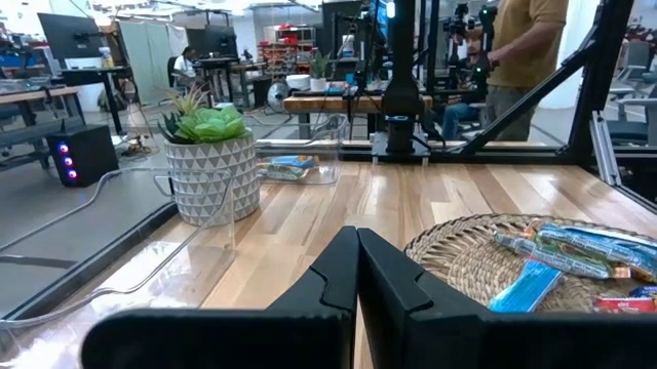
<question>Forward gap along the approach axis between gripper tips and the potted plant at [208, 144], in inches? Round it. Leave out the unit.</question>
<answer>14</answer>
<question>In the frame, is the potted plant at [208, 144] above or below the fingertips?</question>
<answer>above</answer>
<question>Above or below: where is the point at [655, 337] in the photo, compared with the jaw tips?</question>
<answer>below</answer>
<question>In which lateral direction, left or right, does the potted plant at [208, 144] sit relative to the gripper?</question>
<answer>left</answer>
